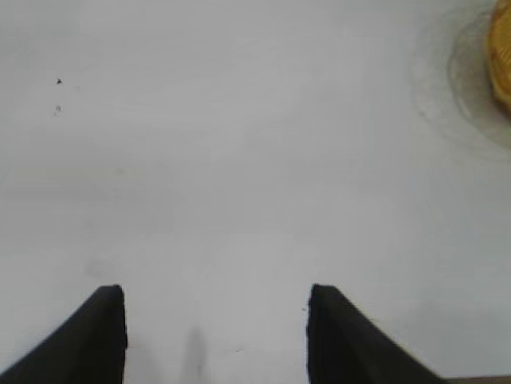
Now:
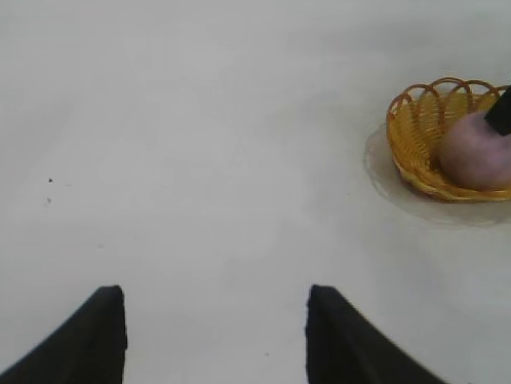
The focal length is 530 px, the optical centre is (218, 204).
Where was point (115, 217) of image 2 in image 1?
[136, 132]
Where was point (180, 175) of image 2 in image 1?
[215, 78]
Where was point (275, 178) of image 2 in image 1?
[332, 86]
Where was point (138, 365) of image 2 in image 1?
[159, 314]
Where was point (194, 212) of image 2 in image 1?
[230, 129]
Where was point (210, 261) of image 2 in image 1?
[246, 194]
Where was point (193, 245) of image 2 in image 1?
[227, 174]
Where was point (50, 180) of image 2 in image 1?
[59, 81]
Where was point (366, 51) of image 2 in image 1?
out of view
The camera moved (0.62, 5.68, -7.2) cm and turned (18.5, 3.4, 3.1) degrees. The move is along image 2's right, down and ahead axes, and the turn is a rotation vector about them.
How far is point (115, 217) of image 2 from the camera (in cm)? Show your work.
Match in image 1: (136, 132)
Lens distortion: small
With the camera's turn undone = (136, 132) rotated by (-18.5, -3.4, -3.1) degrees = (103, 310)
Disparity in y = 310 - 217 = 93 px
Pixels from centre = 310 - 204 = 106 px
Depth = (focal length · move down - pixels from centre · move ahead) / disparity = (530 · 5.68 - 106 · (-7.2)) / 93 = (3010.4 - (-763.2)) / 93 = 3773.6 / 93 = 40.6 cm
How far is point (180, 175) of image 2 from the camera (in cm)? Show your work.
Match in image 1: (215, 78)
Lens distortion: small
With the camera's turn undone = (215, 78) rotated by (-18.5, -3.4, -3.1) degrees = (182, 253)
Disparity in y = 253 - 175 = 78 px
Pixels from centre = 253 - 204 = 49 px
Depth = (focal length · move down - pixels from centre · move ahead) / disparity = (530 · 5.68 - 49 · (-7.2)) / 78 = (3010.4 - (-352.8)) / 78 = 3363.2 / 78 = 43.1 cm
